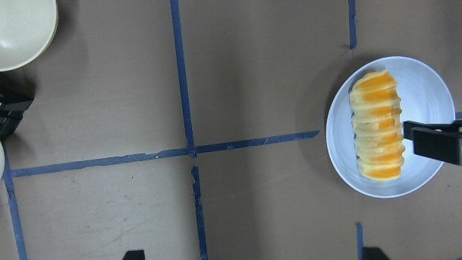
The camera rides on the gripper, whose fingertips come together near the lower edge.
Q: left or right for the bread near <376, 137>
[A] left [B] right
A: B
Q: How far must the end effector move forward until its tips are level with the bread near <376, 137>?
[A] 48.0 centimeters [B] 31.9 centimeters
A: B
